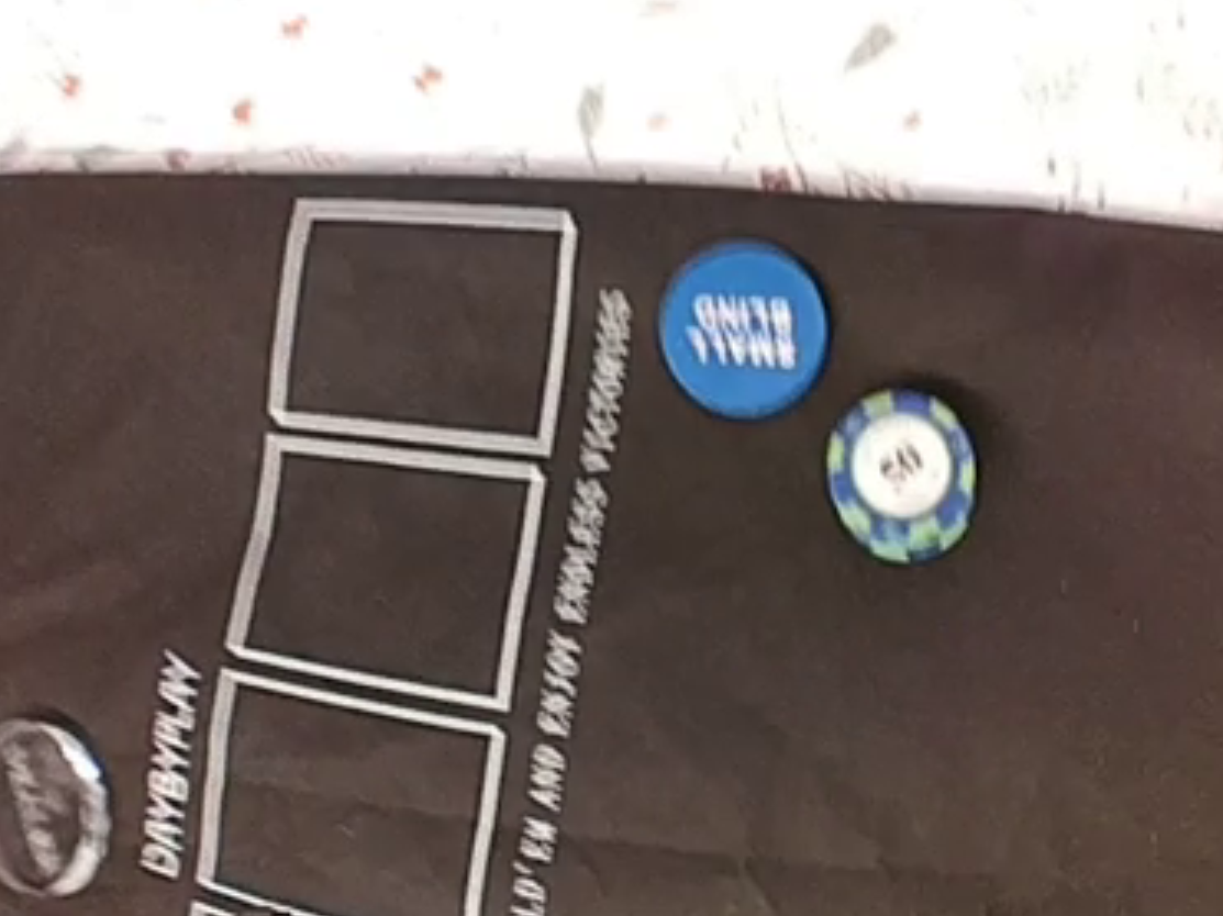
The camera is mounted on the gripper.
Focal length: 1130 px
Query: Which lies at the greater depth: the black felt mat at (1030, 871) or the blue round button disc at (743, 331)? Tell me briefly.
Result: The blue round button disc.
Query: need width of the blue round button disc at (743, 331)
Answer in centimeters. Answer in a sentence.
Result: I'd put it at 4.8 cm.
